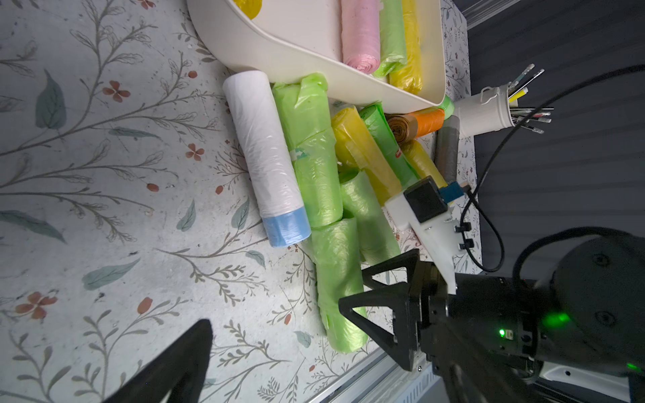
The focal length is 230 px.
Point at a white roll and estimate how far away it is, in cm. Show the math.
Location: (247, 88)
Edge pixels: (246, 164), (288, 152)
Span in pixels = sqrt((288 - 246)^2 + (164 - 152)^2) = 44 px
Actual span: about 3.8 cm
Distance = focal length * actual span / span in pixels = 230 * 3.8 / 44 = 19.9 cm
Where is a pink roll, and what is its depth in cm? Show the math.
Location: (361, 35)
Edge pixels: (341, 37), (379, 37)
Span in pixels = 379 - 341 = 38 px
Actual span: about 4.9 cm
Distance = focal length * actual span / span in pixels = 230 * 4.9 / 38 = 29.7 cm
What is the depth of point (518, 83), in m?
0.469
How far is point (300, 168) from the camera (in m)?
0.232
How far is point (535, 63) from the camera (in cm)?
59.7
